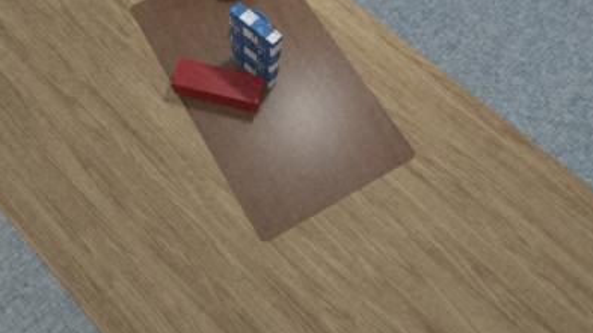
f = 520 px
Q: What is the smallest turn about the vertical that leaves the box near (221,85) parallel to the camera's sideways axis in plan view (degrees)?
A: 13
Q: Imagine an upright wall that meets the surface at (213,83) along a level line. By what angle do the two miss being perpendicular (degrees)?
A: 1
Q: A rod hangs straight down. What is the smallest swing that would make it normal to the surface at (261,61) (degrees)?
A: 90
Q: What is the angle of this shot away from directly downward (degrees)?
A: 18
